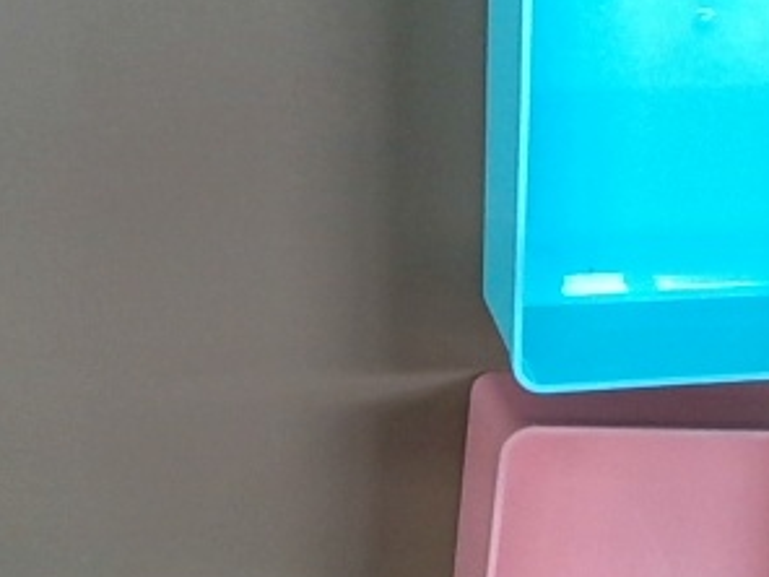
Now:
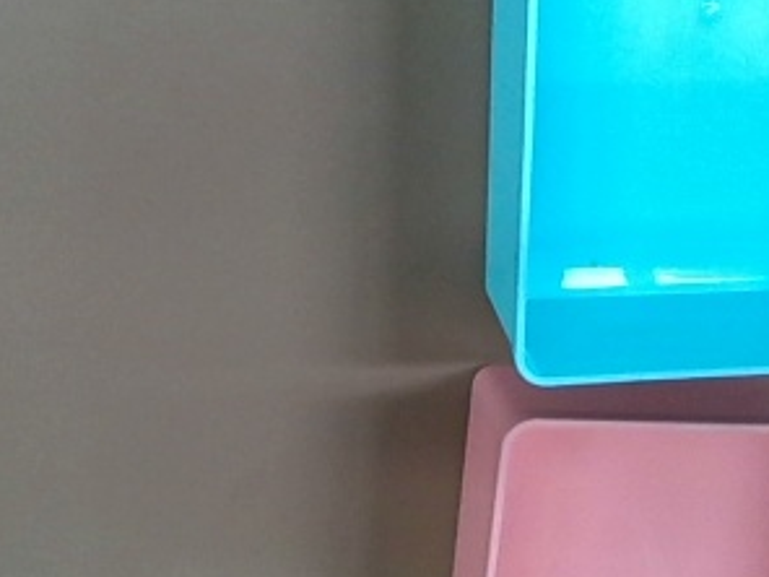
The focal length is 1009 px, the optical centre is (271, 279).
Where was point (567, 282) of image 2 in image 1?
[566, 288]
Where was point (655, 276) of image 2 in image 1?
[655, 282]
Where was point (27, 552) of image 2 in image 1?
[27, 562]
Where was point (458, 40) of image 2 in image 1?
[454, 48]
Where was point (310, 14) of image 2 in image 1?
[306, 23]
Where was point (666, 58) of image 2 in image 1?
[662, 64]
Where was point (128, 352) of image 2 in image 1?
[127, 361]
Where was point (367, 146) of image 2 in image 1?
[364, 155]
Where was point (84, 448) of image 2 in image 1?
[84, 457]
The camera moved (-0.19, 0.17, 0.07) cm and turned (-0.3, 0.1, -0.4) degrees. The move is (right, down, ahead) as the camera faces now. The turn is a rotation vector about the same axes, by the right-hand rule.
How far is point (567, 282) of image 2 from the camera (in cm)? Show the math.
Match in image 1: (566, 288)
Lens distortion: small
Corrected for the turn = (566, 288) rotated by (0.3, -0.1, 0.4) degrees = (564, 285)
Shift in x = 564 − 567 = -3 px, too small to triangulate
Depth by eye ≈ 54.3 cm
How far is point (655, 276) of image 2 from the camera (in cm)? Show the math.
Match in image 1: (655, 282)
Lens distortion: small
Corrected for the turn = (655, 282) rotated by (0.3, -0.1, 0.4) degrees = (653, 279)
Shift in y = 279 − 276 = 3 px, too small to triangulate
Depth by eye ≈ 54.4 cm
